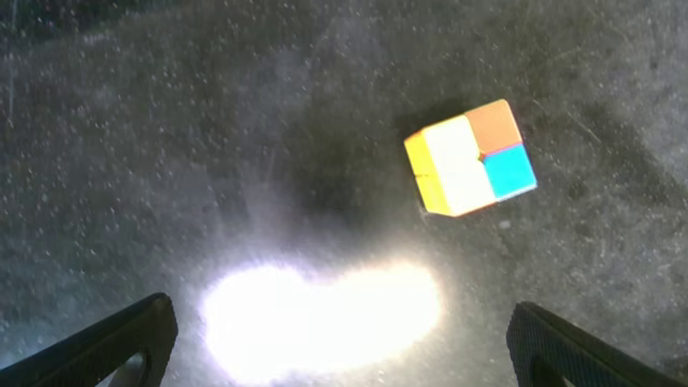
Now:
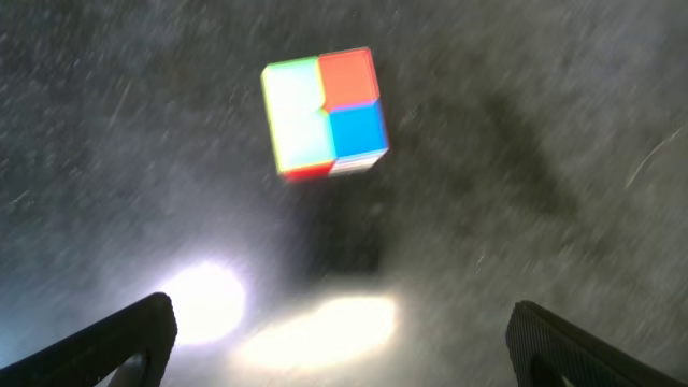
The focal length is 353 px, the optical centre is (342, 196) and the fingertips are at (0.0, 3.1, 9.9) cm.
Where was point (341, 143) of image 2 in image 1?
[498, 185]
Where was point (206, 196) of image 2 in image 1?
[358, 236]
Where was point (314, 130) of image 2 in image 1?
[476, 178]
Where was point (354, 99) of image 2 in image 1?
[504, 144]
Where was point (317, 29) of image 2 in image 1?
[428, 74]
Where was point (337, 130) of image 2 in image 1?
[493, 174]
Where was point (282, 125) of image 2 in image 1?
[447, 178]
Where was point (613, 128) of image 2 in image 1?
out of view
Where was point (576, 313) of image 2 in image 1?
out of view
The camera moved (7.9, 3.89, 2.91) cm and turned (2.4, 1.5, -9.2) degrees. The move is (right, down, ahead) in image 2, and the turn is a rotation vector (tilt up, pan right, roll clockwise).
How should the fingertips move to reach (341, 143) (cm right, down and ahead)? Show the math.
In image 1: (498, 185)
Lens distortion: small
With the camera's turn undone = (498, 185) rotated by (-2.4, -1.5, 9.2) degrees = (486, 224)
Parallax in x = 486 - 341 = 145 px
Pixels from centre = 486 - 342 = 144 px
Depth = (focal length * move right - pixels from centre * move ahead) / parallax = (353 * 7.9 - 144 * 2.91) / 145 = (2788.7 - 419.04) / 145 = 2369.66 / 145 = 16.3 cm
Right of the camera = (x - centre x) * depth / focal length = (341 - 342) * 16.3 / 353 = 0.0 cm
Down from the camera = (y - centre y) * depth / focal length = (143 - 196) * 16.3 / 353 = -2.4 cm
From the fingertips = (right, down, depth) - fingertips = (0.0, -2.4, 16.3) - (0.0, 3.1, 9.9) = (0.0, -5.5, 6.4) cm
Between the fingers? no
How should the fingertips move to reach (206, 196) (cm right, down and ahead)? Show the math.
In image 1: (358, 236)
Lens distortion: small
With the camera's turn undone = (358, 236) rotated by (-2.4, -1.5, 9.2) degrees = (341, 252)
Parallax in x = 341 - 206 = 135 px
Pixels from centre = 341 - 342 = -1 px
Depth = (focal length * move right - pixels from centre * move ahead) / parallax = (353 * 7.9 - (-1) * 2.91) / 135 = (2788.7 - (-2.91)) / 135 = 2791.61 / 135 = 20.7 cm
Right of the camera = (x - centre x) * depth / focal length = (206 - 342) * 20.7 / 353 = -8.0 cm
Down from the camera = (y - centre y) * depth / focal length = (196 - 196) * 20.7 / 353 = 0.0 cm
From the fingertips = (right, down, depth) - fingertips = (-8.0, 0.0, 20.7) - (0.0, 3.1, 9.9) = (-8.0, -3.1, 10.8) cm
Between the fingers? no
